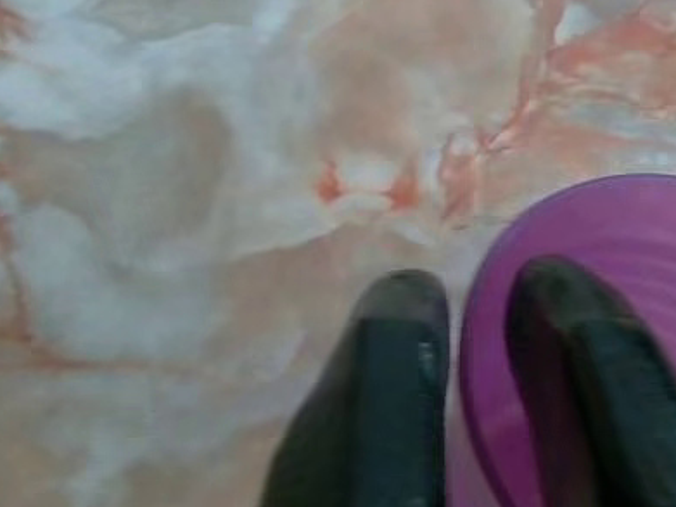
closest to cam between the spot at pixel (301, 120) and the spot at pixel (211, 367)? the spot at pixel (211, 367)
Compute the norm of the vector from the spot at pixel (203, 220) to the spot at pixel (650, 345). 16.4 centimetres
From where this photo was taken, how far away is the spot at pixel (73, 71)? 25.3 centimetres
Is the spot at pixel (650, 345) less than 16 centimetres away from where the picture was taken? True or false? true
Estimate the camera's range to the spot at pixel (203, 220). 21.6 centimetres
